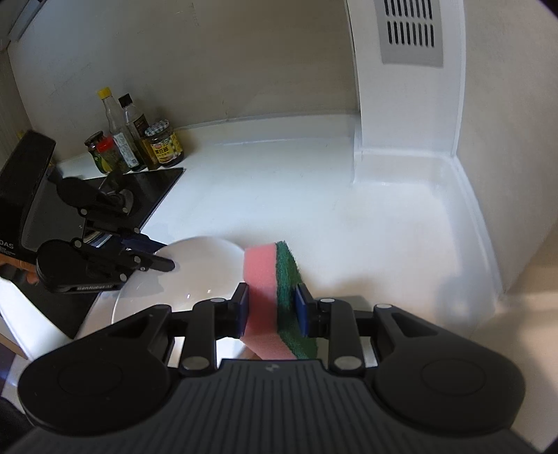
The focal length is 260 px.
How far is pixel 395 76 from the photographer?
0.257 meters

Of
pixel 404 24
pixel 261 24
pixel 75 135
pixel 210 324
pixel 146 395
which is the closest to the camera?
pixel 146 395

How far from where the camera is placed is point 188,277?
27.1 centimetres

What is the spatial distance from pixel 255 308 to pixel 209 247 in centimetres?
14.7

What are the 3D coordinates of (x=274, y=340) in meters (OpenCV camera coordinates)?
(0.000, 0.059, 0.124)

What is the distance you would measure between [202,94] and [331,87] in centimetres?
27.3

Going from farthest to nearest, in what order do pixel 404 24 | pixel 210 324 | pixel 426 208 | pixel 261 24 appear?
pixel 261 24
pixel 426 208
pixel 404 24
pixel 210 324

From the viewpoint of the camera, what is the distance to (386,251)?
286 millimetres

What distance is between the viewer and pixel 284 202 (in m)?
0.386

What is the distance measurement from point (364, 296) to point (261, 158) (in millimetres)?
331

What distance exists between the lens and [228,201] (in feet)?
1.365

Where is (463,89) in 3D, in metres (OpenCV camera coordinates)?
(0.236, -0.170, 0.229)

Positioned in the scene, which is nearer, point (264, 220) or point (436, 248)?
point (436, 248)

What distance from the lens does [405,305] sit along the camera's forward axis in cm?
23.5

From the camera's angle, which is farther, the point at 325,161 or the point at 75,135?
the point at 75,135

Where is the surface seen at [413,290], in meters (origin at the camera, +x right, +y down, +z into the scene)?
(0.148, 0.070, 0.244)

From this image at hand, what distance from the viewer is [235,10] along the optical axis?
347 mm

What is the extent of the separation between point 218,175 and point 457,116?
16.38 inches

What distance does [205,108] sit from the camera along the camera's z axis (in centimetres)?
52.3

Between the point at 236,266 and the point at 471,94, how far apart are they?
12.98 inches

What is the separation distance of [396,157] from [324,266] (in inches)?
7.40

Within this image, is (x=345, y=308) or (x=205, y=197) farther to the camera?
(x=205, y=197)

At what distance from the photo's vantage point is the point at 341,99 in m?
0.437
